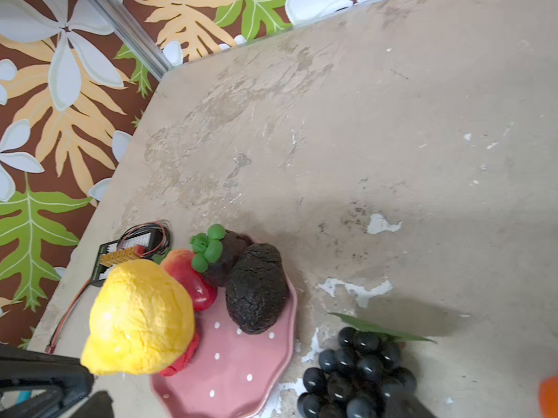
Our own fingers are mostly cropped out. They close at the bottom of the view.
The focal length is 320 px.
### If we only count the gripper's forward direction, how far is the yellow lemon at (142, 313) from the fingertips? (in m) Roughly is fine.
0.05 m

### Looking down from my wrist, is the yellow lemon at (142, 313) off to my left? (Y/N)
Y

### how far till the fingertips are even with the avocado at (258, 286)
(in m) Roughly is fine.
0.17 m

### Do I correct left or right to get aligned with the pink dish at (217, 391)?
left

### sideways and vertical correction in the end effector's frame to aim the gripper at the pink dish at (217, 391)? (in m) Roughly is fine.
left: 0.03 m and down: 0.19 m

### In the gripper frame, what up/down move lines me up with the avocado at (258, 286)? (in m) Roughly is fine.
down: 0.08 m

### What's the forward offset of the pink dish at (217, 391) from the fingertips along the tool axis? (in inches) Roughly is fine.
6 in

